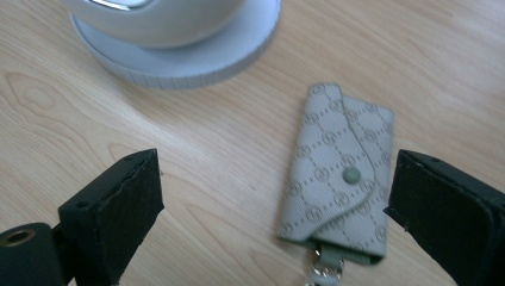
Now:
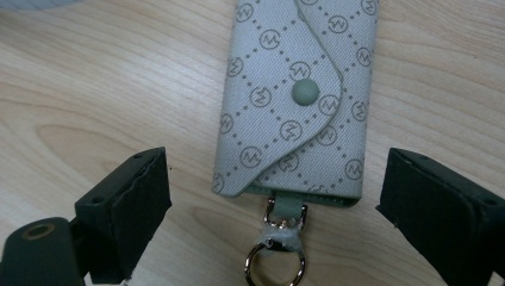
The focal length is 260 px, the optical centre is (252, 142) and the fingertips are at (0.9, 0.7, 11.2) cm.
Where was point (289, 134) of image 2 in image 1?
[340, 202]
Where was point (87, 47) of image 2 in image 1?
[190, 118]
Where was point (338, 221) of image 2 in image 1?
[364, 277]
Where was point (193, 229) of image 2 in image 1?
[251, 269]
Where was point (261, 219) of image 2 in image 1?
[305, 268]
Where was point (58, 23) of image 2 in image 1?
[173, 100]
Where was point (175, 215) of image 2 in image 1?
[237, 255]
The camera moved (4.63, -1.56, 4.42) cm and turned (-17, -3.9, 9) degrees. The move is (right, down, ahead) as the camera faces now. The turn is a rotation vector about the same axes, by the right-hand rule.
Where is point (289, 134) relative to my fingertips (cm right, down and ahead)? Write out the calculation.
Same point in image 1: (340, 202)
Lens distortion: small
With the camera's turn undone = (340, 202) rotated by (17, 3.9, -9) degrees = (361, 109)
Parallax in x = 361 - 289 = 72 px
Pixels from centre = 361 - 252 = 109 px
Depth = (focal length * move right - pixels from centre * move ahead) / parallax = (260 * 4.63 - 109 * 4.42) / 72 = (1203.8 - 481.78) / 72 = 722.02 / 72 = 10.0 cm
Right of the camera = (x - centre x) * depth / focal length = (289 - 252) * 10.0 / 260 = 1.4 cm
Down from the camera = (y - centre y) * depth / focal length = (134 - 142) * 10.0 / 260 = -0.3 cm
From the fingertips = (right, down, depth) - fingertips = (1.4, -0.3, 10.0) - (0.9, 0.7, 11.2) = (0.5, -1.0, -1.2) cm
If I closed now, would that point be between the fingertips? maybe
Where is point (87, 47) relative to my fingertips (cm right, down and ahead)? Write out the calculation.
Same point in image 1: (190, 118)
Lens distortion: small
With the camera's turn undone = (190, 118) rotated by (17, 3.9, -9) degrees = (195, 46)
Parallax in x = 195 - 87 = 108 px
Pixels from centre = 195 - 252 = -57 px
Depth = (focal length * move right - pixels from centre * move ahead) / parallax = (260 * 4.63 - (-57) * 4.42) / 108 = (1203.8 - (-251.94)) / 108 = 1455.74 / 108 = 13.5 cm
Right of the camera = (x - centre x) * depth / focal length = (87 - 252) * 13.5 / 260 = -8.6 cm
Down from the camera = (y - centre y) * depth / focal length = (47 - 142) * 13.5 / 260 = -4.9 cm
From the fingertips = (right, down, depth) - fingertips = (-8.6, -4.9, 13.5) - (0.9, 0.7, 11.2) = (-9.5, -5.6, 2.3) cm
If I closed now, would that point be between the fingertips? no
